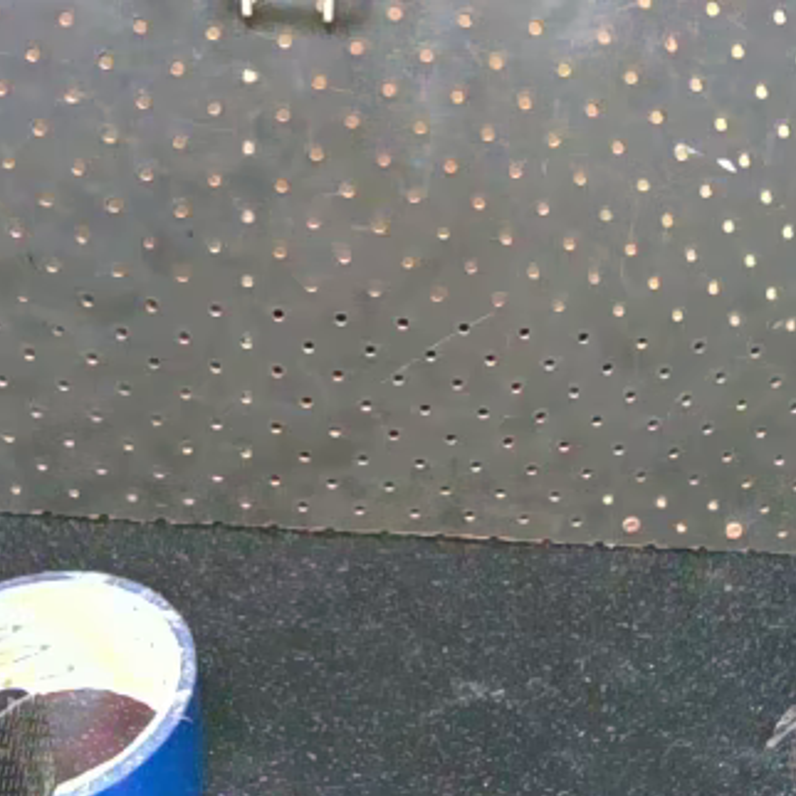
Query: If only the right half of the picture were blacked out, would the pegboard located at x=663, y=273 be mostly blacked out too?
Result: yes
Query: Which side of the gripper, left or right, faces toward the tape roll located at x=65, y=634 in the camera image?
Result: left
Query: Hit the tape roll located at x=65, y=634 from its right side, as seen in the image: would it move toward the picture's middle?
Result: no
Query: If the image were mirrored left to right before planning, on which side, left or right, would the pegboard located at x=663, y=273 appear?
Result: left
